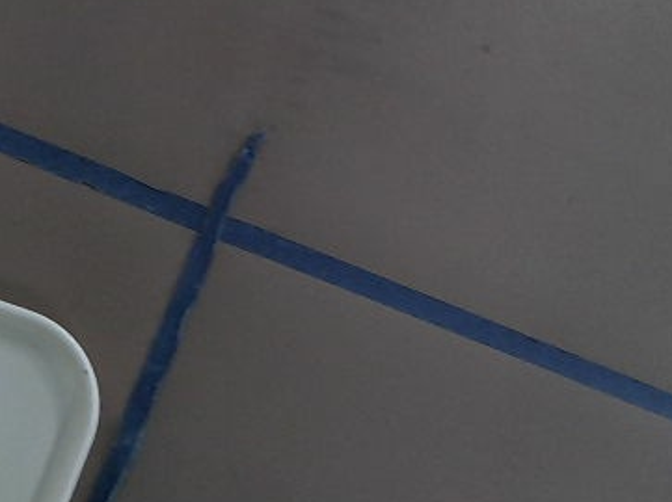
Which sits in front relative to the camera, the surface at <47, 294> or the surface at <581, 13>?
Should be the surface at <47, 294>.
What distance is there between the surface at <605, 430> and the surface at <229, 32> (millimetres)?
About 215 mm apart.
How far apart, point to point, are the surface at <47, 294> and the surface at <449, 108> (millimetres)?
Looks like 172 mm.
